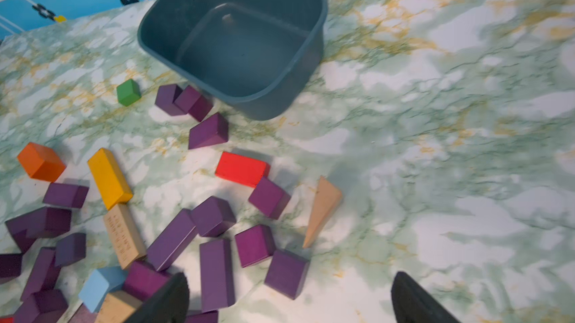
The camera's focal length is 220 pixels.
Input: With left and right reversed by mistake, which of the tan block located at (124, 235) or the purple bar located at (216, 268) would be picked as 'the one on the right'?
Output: the tan block
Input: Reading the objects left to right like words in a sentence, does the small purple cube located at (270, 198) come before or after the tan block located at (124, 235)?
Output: after
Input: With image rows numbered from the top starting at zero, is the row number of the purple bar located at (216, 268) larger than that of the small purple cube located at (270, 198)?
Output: yes
